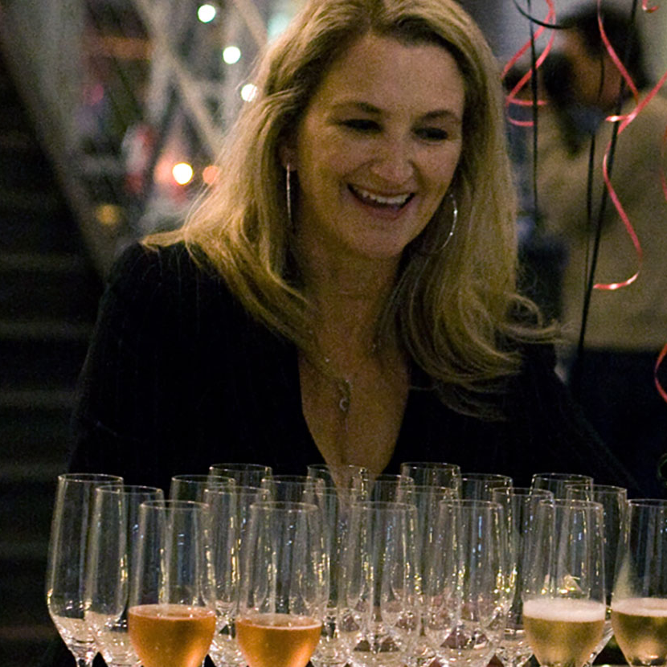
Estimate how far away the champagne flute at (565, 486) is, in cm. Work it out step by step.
Opposite edges: (531, 484), (591, 488)
Real size ≈ 4.9 cm
Size in pixels = √((591 - 531)² + (488 - 484)²) = 60 px
Focal length ≈ 3360 px
Depth = focal length × real size / size in pixels = 3360 × 4.9 / 60 = 274.4 cm
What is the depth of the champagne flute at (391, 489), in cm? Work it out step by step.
Opposite edges: (363, 482), (412, 484)
Real size ≈ 3.9 cm
Size in pixels = √((412 - 363)² + (484 - 482)²) = 49 px
Depth = focal length × real size / size in pixels = 3360 × 3.9 / 49 = 267.4 cm
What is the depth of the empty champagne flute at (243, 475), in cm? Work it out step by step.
Opposite edges: (209, 468), (271, 474)
Real size ≈ 5.0 cm
Size in pixels = √((271 - 209)² + (474 - 468)²) = 62 px
Depth = focal length × real size / size in pixels = 3360 × 5.0 / 62 = 271.0 cm
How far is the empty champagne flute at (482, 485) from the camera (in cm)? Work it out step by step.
Opposite edges: (459, 481), (512, 484)
Real size ≈ 4.3 cm
Size in pixels = √((512 - 459)² + (484 - 481)²) = 53 px
Depth = focal length × real size / size in pixels = 3360 × 4.3 / 53 = 272.6 cm
